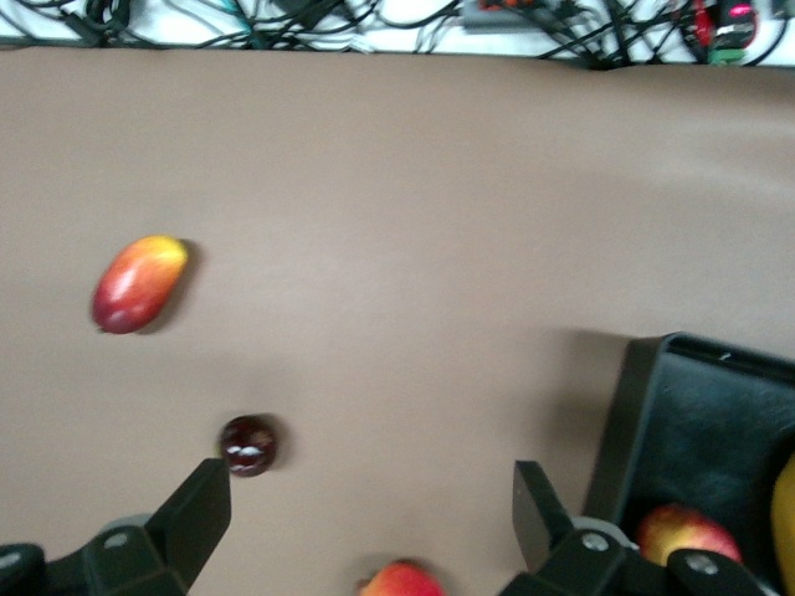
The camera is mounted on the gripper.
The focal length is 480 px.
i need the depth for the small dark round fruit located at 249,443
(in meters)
~0.464 meters
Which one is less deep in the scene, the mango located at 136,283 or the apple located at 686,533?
the apple
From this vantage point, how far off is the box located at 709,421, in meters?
~0.450 meters
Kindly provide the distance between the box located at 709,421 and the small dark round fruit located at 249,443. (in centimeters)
~43.9 centimeters
